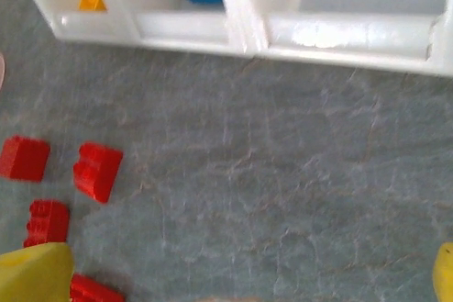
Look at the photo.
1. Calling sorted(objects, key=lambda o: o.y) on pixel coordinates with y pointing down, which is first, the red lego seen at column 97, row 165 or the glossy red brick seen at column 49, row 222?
the red lego
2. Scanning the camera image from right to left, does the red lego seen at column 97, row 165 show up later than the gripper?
yes
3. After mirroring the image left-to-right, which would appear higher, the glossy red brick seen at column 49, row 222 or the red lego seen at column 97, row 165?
the red lego
